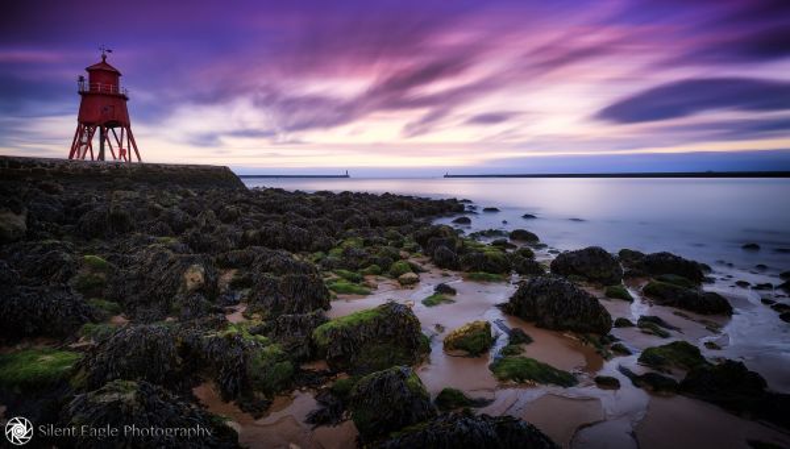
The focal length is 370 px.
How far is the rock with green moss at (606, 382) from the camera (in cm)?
379.1
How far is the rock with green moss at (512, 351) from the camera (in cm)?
442.6
